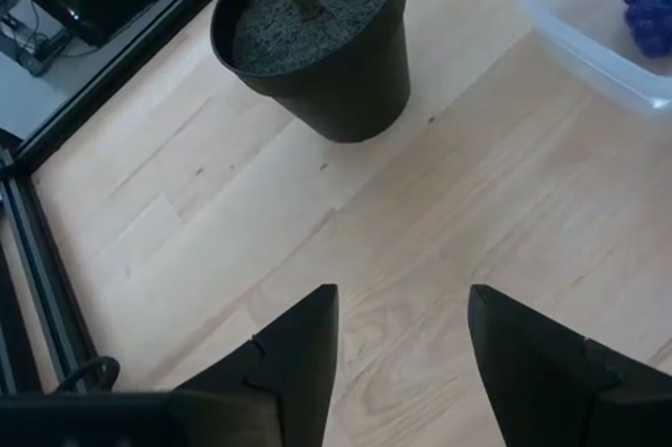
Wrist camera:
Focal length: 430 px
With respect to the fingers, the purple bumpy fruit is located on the right.
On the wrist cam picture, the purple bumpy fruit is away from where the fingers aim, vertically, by 9.0 cm up.
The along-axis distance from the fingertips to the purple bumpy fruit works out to 16.4 cm.
